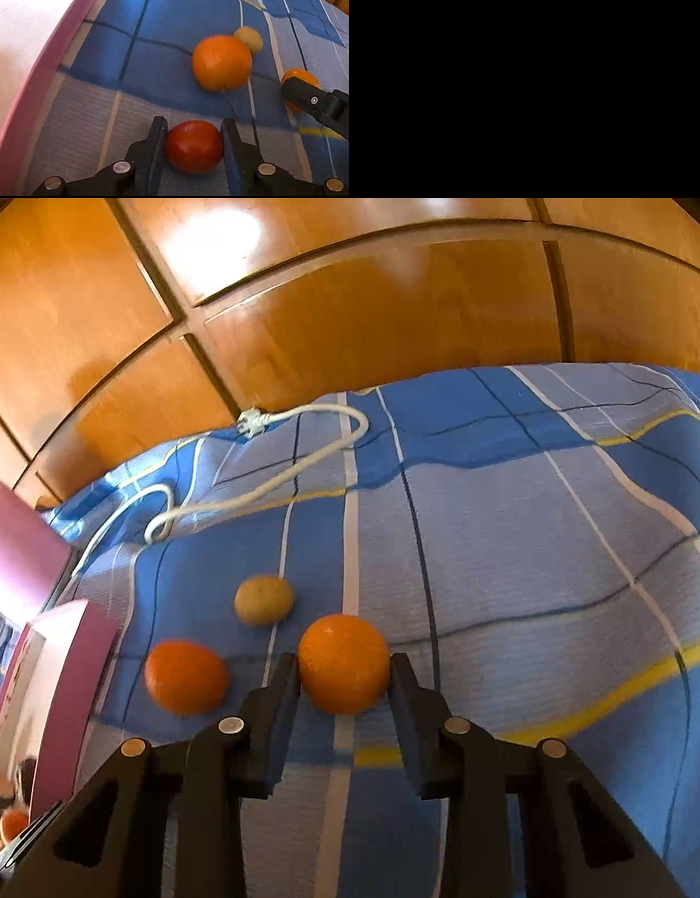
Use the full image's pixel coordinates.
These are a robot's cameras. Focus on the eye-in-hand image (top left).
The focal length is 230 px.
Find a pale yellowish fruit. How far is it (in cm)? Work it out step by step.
Pixel: (249, 38)
Opposite edges: (240, 27), (261, 50)
Size in the image = sqrt((261 - 240)**2 + (50 - 27)**2) = 31 px
True size ~ 2.7 cm
Depth = focal length * true size / size in the image = 230 * 2.7 / 31 = 20.0 cm
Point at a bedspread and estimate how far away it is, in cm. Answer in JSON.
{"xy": [180, 13], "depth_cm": 19.6}
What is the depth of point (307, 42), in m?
0.260
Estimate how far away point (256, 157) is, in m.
0.085
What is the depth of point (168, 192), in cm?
10.4
